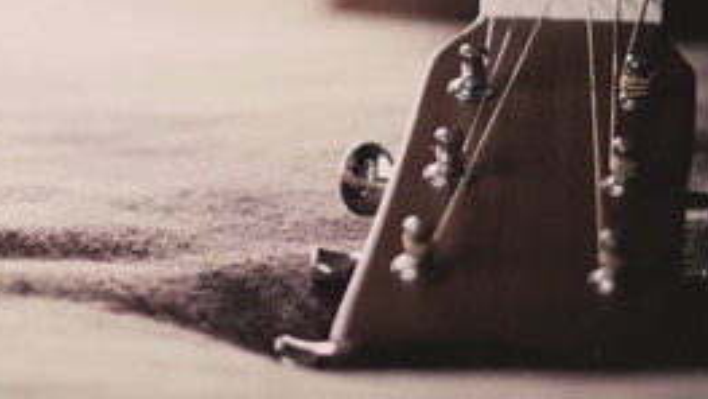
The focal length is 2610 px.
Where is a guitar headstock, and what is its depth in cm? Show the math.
Pixel: (526, 203)
Edges: (402, 359), (660, 36)
Apparent span = √((660 − 402)² + (359 − 36)²) = 413 px
True span ≈ 8.2 cm
Distance from the camera = focal length × true span / apparent span = 2610 × 8.2 / 413 = 51.8 cm
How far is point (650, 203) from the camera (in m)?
0.512
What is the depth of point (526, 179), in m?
0.523
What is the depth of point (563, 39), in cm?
56.2
